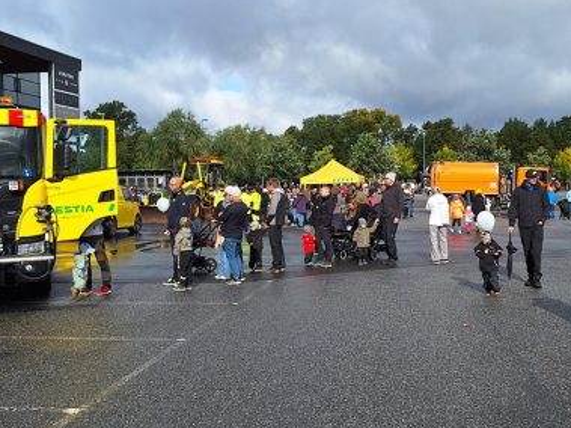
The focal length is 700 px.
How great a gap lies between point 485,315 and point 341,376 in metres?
3.33

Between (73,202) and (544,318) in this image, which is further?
(73,202)

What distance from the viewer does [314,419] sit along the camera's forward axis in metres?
4.83

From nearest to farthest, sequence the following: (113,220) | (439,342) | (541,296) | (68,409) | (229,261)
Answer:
1. (68,409)
2. (439,342)
3. (541,296)
4. (229,261)
5. (113,220)

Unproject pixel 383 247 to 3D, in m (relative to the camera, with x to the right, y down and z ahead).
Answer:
(2.28, 0.79, 16.38)

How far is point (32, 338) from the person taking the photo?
759cm

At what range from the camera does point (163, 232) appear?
25.2m

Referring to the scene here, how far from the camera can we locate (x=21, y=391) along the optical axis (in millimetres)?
5573

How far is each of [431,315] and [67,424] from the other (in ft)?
16.5

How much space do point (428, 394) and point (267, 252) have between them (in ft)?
40.0

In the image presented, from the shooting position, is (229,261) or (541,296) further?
(229,261)

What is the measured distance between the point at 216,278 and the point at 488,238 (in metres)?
4.82

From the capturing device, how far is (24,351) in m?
6.95

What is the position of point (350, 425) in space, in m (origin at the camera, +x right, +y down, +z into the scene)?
(0.43, 1.41, 4.71)

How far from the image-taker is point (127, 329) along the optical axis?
802cm

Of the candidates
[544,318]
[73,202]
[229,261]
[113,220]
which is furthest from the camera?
[113,220]

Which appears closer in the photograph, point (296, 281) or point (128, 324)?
point (128, 324)

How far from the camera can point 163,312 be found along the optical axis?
29.8 feet

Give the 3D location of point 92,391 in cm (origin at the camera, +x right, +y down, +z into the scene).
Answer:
(-152, 140, 557)

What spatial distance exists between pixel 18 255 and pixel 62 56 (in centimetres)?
3441

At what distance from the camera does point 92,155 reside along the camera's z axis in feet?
50.0

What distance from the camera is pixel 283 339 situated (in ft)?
24.0

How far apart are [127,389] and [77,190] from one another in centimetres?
1023
